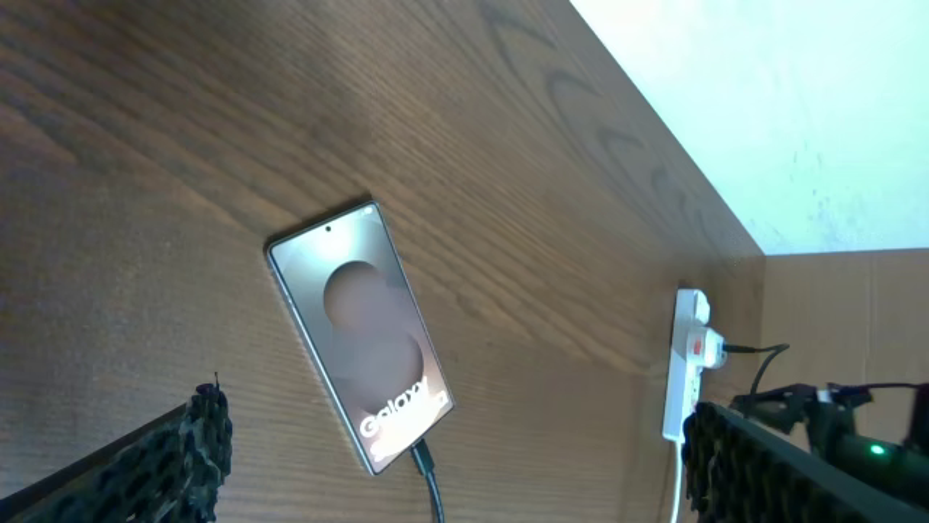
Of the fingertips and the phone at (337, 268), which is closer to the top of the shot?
The phone at (337, 268) is nearer the top of the shot than the fingertips.
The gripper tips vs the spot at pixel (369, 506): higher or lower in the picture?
In the picture, the gripper tips appear higher than the spot at pixel (369, 506).
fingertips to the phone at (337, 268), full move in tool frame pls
Go 0.078 m to the left, 0.056 m down and 0.181 m forward.
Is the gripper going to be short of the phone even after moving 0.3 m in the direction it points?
no
